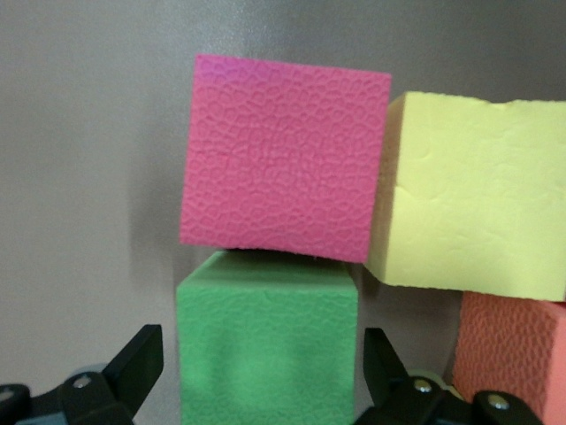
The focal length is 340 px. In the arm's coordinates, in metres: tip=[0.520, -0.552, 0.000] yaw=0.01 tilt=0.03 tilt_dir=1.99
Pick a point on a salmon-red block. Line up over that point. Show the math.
Salmon-red block: at (513, 355)
Going straight down, the gripper lands at: (264, 345)
Gap right in the image ≈ 0.098 m
Gap up in the image ≈ 0.010 m (measured parallel to the ground, though from here the point appears below the landing spot)
Image right, in the arm's axes = (cos(yaw), sin(yaw)) = (cos(0.01), sin(0.01)) = (1.000, 0.010)
Image up, in the arm's axes = (-sin(yaw), cos(yaw)) = (-0.010, 1.000)
Move = gap right · image right + gap up · image up = 0.098 · (1.000, 0.010) + 0.010 · (-0.010, 1.000) = (0.098, 0.011) m
Goal = tip + move = (0.520, -0.552) + (0.098, 0.011) = (0.618, -0.541) m
Length of the move = √(0.098² + 0.011²) = 0.099 m
Already lined up (within 0.02 m)? 0.099 ≥ 0.02, so no
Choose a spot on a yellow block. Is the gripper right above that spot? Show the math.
Yellow block: at (473, 196)
Going straight down, the gripper lands at: (264, 345)
Gap right in the image ≈ 0.072 m
Gap up in the image ≈ 0.071 m
Image right, in the arm's axes = (cos(yaw), sin(yaw)) = (cos(0.01), sin(0.01)) = (1.000, 0.010)
Image up, in the arm's axes = (-sin(yaw), cos(yaw)) = (-0.010, 1.000)
Move = gap right · image right + gap up · image up = 0.072 · (1.000, 0.010) + 0.071 · (-0.010, 1.000) = (0.071, 0.072) m
Goal = tip + move = (0.520, -0.552) + (0.071, 0.072) = (0.591, -0.480) m
Length of the move = √(0.071² + 0.072²) = 0.101 m
Lined up (within 0.02 m)? 0.101 ≥ 0.02, so no
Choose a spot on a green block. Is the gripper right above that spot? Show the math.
Green block: at (267, 345)
Going straight down, the gripper lands at: (264, 345)
Gap right in the image ≈ 0.006 m
Gap up in the image ≈ 0.026 m
Image right, in the arm's axes = (cos(yaw), sin(yaw)) = (cos(0.01), sin(0.01)) = (1.000, 0.010)
Image up, in the arm's axes = (-sin(yaw), cos(yaw)) = (-0.010, 1.000)
Move = gap right · image right + gap up · image up = 0.006 · (1.000, 0.010) + 0.026 · (-0.010, 1.000) = (0.006, 0.026) m
Goal = tip + move = (0.520, -0.552) + (0.006, 0.026) = (0.526, -0.526) m
Length of the move = √(0.006² + 0.026²) = 0.027 m
Lined up (within 0.02 m)? 0.027 ≥ 0.02, so no
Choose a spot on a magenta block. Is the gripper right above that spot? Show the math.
Magenta block: at (285, 159)
Going straight down, the gripper lands at: (264, 345)
Gap right in the image ≈ 0.013 m
Gap up in the image ≈ 0.083 m
Image right, in the arm's axes = (cos(yaw), sin(yaw)) = (cos(0.01), sin(0.01)) = (1.000, 0.010)
Image up, in the arm's axes = (-sin(yaw), cos(yaw)) = (-0.010, 1.000)
Move = gap right · image right + gap up · image up = 0.013 · (1.000, 0.010) + 0.083 · (-0.010, 1.000) = (0.012, 0.083) m
Goal = tip + move = (0.520, -0.552) + (0.012, 0.083) = (0.532, -0.469) m
Length of the move = √(0.012² + 0.083²) = 0.084 m
Lined up (within 0.02 m)? 0.084 ≥ 0.02, so no
